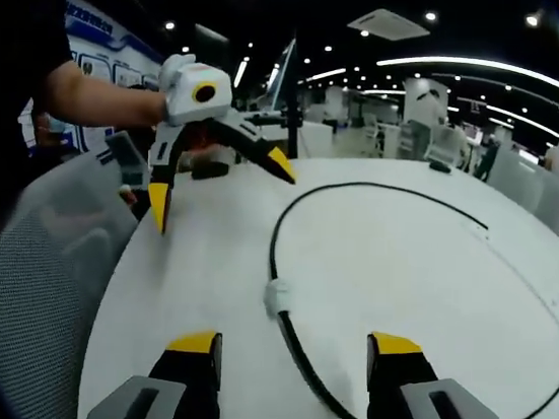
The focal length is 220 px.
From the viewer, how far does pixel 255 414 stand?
3.58 inches

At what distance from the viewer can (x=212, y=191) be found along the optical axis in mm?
446

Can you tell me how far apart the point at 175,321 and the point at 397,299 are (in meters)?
0.21

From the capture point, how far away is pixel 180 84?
0.591 ft

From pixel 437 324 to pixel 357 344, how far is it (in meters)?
0.09

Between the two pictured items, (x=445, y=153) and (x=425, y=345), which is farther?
(x=445, y=153)

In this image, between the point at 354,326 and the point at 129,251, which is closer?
the point at 354,326

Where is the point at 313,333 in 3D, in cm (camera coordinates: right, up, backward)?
(2.8, -10.0, -15.2)

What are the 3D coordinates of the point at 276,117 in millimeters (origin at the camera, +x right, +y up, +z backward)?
(-10, 276, -600)

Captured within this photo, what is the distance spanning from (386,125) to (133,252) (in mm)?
4447

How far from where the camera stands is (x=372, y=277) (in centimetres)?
20.6

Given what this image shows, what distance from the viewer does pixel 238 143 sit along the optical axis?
0.831 feet

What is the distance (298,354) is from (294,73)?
2.440ft

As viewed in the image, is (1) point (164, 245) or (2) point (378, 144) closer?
(1) point (164, 245)

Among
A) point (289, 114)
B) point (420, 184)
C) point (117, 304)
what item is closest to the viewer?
point (117, 304)

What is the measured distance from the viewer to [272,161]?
0.25 m

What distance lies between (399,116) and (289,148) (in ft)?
17.43

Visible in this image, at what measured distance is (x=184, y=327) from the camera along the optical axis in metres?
0.16

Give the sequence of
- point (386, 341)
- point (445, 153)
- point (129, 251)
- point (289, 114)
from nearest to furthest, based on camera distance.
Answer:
point (386, 341), point (129, 251), point (289, 114), point (445, 153)

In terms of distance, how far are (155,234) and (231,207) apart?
0.14 m

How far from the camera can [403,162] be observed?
70.5cm

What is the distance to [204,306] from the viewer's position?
178 mm

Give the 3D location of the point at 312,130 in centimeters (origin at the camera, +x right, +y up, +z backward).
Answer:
(30.4, 73.9, -188.4)
